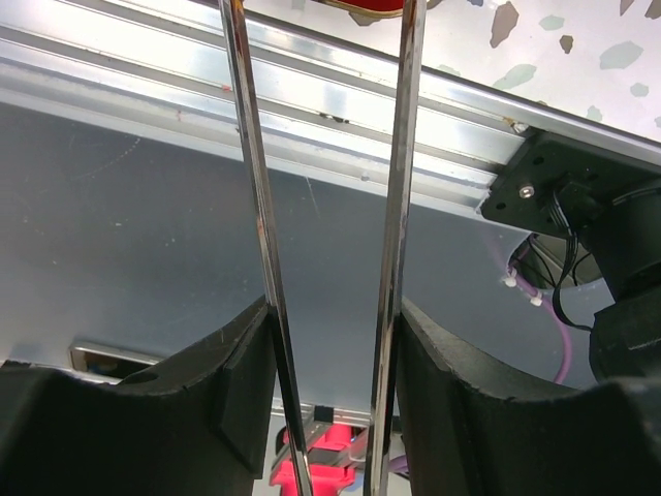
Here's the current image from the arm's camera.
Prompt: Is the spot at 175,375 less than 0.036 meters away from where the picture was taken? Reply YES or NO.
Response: NO

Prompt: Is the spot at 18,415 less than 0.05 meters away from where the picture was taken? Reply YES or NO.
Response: YES

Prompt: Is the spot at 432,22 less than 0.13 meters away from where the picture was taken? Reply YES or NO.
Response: NO

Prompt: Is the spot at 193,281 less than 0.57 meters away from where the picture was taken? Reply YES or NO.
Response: YES

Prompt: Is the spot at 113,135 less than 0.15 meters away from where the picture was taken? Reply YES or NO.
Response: NO

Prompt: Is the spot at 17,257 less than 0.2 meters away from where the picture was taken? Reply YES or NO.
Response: NO

